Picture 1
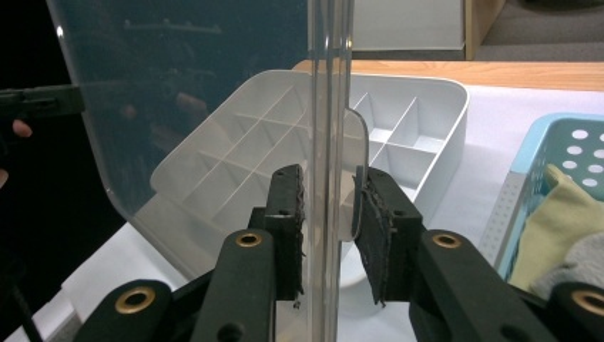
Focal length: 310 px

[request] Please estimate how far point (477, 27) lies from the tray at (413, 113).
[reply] A string stretched from point (477, 27) to the tray at (413, 113) would measure 1.349 m.
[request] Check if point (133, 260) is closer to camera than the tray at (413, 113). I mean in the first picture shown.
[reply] no
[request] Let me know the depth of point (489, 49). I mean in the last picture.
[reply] The estimated depth of point (489, 49) from the camera is 1.402 m.
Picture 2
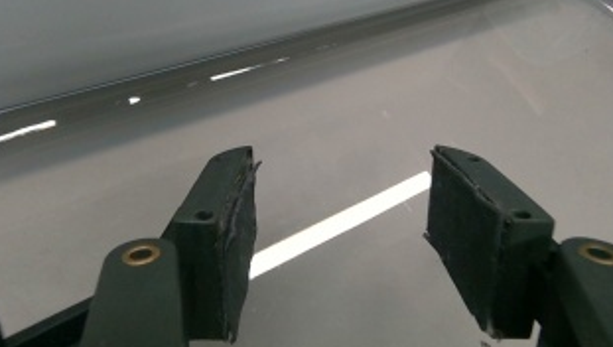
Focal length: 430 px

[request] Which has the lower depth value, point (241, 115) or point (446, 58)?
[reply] Of point (241, 115) and point (446, 58), the lower depth value goes to point (241, 115).
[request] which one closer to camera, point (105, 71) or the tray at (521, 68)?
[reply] In the comparison between point (105, 71) and the tray at (521, 68), the closer to the camera is point (105, 71).
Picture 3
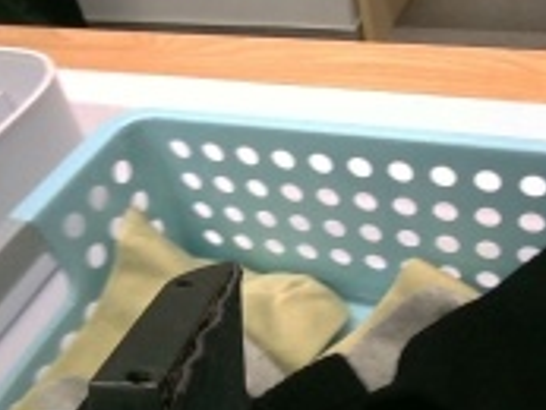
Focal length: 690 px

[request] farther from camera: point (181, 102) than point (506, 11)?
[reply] no
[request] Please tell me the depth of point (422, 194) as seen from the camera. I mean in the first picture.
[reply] The estimated depth of point (422, 194) from the camera is 0.237 m.
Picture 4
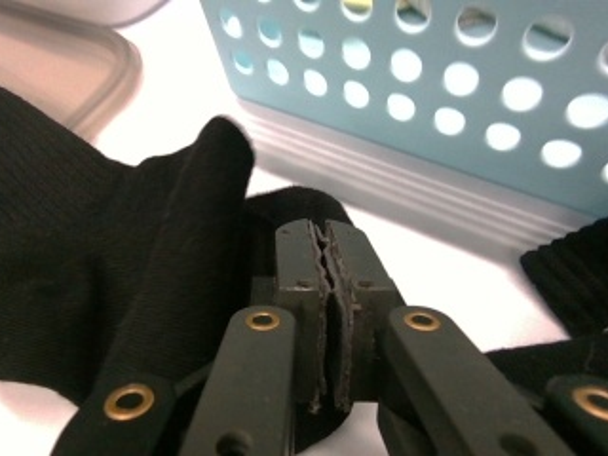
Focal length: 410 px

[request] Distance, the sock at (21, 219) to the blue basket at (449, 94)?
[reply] Straight-line distance, the sock at (21, 219) to the blue basket at (449, 94): 0.134 m.
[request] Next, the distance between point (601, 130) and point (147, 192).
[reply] Measured in 3D, the distance from point (601, 130) to point (147, 192) is 0.124 m.
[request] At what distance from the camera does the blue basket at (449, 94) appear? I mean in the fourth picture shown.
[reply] The blue basket at (449, 94) has a depth from the camera of 0.115 m.
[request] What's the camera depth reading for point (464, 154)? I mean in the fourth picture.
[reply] From the lens, point (464, 154) is about 0.130 m away.
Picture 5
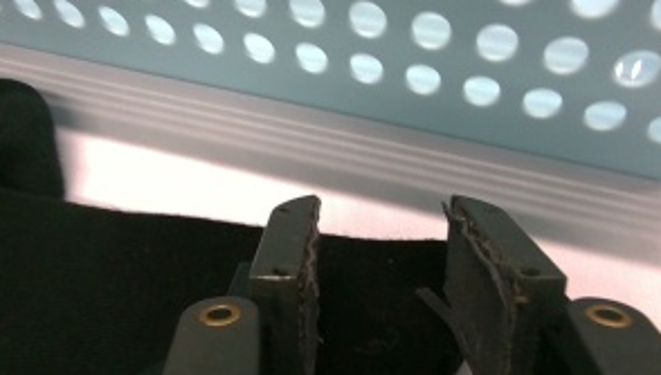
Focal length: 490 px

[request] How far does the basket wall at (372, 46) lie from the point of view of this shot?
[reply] The range from the camera to the basket wall at (372, 46) is 0.121 m.
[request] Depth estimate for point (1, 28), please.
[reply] Relative to the camera, point (1, 28) sits at a depth of 0.162 m.
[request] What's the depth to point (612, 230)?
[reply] The distance from the camera to point (612, 230) is 0.124 m.
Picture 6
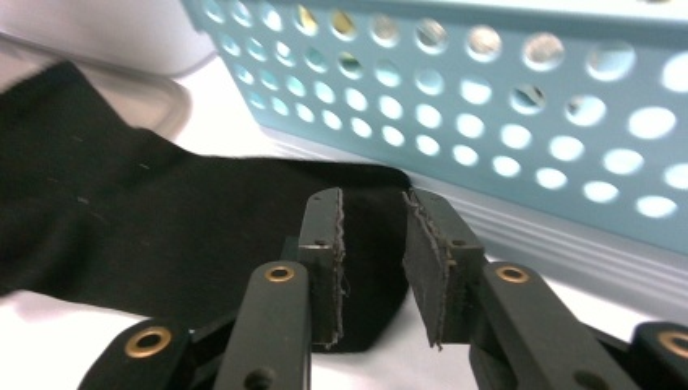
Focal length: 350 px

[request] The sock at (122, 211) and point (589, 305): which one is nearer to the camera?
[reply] In the comparison between the sock at (122, 211) and point (589, 305), the closer to the camera is point (589, 305).
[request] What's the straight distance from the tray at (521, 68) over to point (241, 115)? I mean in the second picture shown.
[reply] The distance from the tray at (521, 68) to point (241, 115) is 0.125 m.
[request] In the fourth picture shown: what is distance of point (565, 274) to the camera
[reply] The depth at point (565, 274) is 0.114 m.
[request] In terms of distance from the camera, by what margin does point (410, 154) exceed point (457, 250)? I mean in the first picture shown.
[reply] From the viewpoint, point (410, 154) is farther than point (457, 250) by approximately 0.229 m.
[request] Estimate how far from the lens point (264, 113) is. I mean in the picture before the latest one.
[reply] Judging by eye, point (264, 113) is 0.149 m from the camera.
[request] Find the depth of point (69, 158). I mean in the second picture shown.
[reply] Point (69, 158) has a depth from the camera of 0.124 m.
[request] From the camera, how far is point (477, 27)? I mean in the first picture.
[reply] From the lens, point (477, 27) is about 1.365 m away.
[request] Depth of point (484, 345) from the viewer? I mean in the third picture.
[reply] From where the picture was taken, point (484, 345) is about 0.185 m away.
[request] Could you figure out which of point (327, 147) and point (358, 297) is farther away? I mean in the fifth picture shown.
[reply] Ranking point (327, 147) and point (358, 297) by depth, the farther comes out as point (327, 147).
